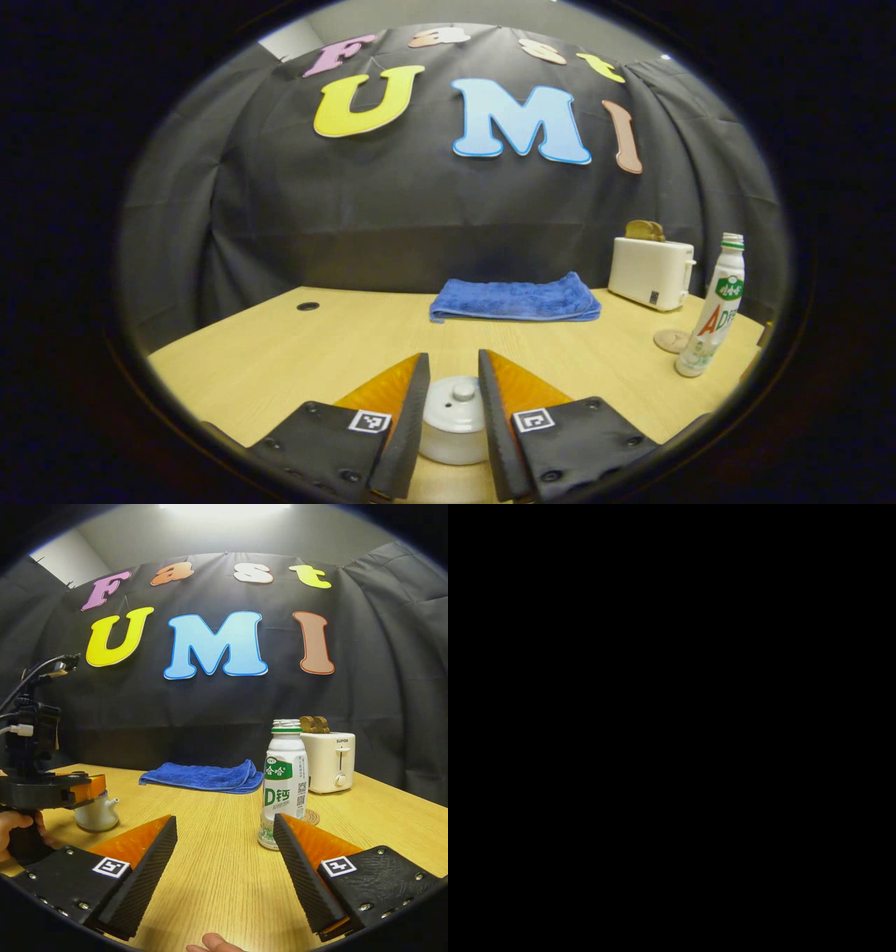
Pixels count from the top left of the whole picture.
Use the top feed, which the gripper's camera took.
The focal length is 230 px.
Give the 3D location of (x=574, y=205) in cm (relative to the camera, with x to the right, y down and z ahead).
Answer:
(32.3, -15.6, 49.5)

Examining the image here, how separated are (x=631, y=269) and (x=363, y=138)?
2.624ft

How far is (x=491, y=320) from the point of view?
1.391 feet

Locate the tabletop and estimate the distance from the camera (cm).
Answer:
(280,350), 25.6 cm

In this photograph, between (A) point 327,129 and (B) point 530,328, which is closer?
(B) point 530,328

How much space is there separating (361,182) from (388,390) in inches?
21.60

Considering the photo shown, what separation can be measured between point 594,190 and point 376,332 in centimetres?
64.6

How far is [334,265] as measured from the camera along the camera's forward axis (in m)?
0.572

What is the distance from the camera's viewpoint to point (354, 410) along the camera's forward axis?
69 millimetres

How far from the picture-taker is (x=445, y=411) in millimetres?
104

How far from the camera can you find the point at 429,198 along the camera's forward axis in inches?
20.20

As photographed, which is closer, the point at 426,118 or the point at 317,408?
the point at 317,408

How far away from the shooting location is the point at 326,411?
62mm

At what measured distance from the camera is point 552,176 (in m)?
0.484

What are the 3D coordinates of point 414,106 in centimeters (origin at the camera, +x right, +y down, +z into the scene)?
(-9.5, -47.5, 47.2)

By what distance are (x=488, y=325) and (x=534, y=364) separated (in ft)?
0.497

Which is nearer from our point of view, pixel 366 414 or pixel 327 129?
pixel 366 414

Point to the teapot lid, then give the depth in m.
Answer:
[455, 410], 0.105 m

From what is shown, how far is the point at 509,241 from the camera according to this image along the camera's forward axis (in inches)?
20.78
